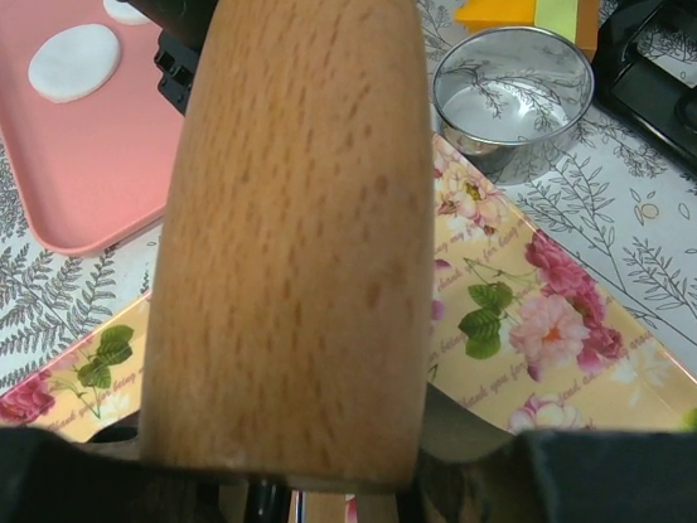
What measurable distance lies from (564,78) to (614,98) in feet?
0.085

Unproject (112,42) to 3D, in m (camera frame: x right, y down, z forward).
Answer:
(-0.155, -0.144, 0.346)

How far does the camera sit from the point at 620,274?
249mm

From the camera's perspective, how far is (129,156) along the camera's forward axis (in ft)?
1.014

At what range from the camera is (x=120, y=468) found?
4.1 centimetres

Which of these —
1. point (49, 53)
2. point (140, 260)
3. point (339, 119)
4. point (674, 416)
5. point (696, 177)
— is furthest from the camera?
point (49, 53)

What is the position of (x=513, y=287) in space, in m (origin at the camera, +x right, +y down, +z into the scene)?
(0.074, 0.012, 0.252)

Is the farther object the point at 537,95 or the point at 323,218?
the point at 537,95

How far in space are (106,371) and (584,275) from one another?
0.222 metres

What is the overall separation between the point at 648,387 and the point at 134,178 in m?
0.273

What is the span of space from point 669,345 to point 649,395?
0.023m

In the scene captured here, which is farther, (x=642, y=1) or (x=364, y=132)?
(x=642, y=1)

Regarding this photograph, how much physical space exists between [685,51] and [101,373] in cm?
33.5

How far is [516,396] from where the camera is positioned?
0.760 ft

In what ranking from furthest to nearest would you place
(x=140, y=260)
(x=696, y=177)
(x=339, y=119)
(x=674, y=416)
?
(x=140, y=260) → (x=696, y=177) → (x=674, y=416) → (x=339, y=119)

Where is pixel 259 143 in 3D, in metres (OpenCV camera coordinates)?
(-0.011, -0.014, 0.065)

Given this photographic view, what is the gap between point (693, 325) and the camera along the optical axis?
23.7cm

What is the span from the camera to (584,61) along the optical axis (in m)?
0.255

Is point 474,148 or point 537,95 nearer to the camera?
point 474,148

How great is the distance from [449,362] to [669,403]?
87mm

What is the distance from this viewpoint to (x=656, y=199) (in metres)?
0.261

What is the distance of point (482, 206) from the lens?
0.873 ft

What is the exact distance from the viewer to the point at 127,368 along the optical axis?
0.846ft
